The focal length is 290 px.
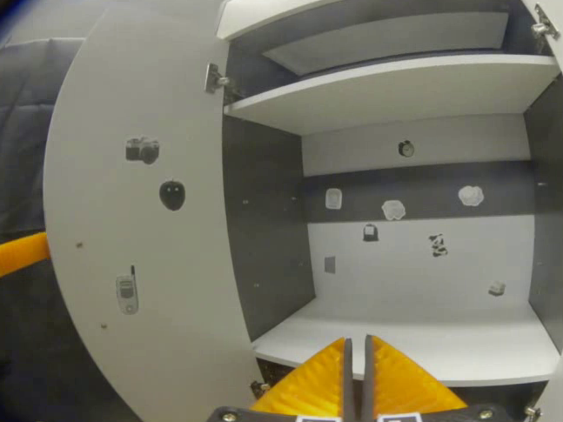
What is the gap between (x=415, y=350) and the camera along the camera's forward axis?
1.124 feet

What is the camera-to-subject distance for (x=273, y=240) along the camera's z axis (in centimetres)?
55.7

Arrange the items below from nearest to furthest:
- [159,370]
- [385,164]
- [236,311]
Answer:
[159,370] < [236,311] < [385,164]

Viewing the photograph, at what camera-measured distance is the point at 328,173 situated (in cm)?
62.9

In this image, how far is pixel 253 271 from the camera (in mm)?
500

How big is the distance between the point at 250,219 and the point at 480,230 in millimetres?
456

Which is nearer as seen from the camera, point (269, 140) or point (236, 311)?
point (236, 311)

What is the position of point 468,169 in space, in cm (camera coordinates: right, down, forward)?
(36.4, -10.1, 45.5)

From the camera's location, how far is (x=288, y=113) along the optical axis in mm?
486

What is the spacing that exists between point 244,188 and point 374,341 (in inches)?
16.14

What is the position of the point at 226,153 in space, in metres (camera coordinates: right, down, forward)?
(-0.098, -0.110, 0.467)

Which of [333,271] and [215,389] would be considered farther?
[333,271]

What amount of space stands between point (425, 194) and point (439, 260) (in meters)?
0.164

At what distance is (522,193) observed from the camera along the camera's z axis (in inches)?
15.43

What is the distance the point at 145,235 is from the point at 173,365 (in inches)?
8.18

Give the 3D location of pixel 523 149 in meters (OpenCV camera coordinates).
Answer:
(0.458, -0.151, 0.379)

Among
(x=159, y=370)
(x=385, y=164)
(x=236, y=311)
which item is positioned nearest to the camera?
(x=159, y=370)

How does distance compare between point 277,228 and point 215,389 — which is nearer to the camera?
point 215,389

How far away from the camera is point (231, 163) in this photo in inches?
18.72

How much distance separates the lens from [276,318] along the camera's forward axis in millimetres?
535

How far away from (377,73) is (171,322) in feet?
1.512

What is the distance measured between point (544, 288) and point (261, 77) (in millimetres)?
721

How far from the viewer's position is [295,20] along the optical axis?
0.381 metres
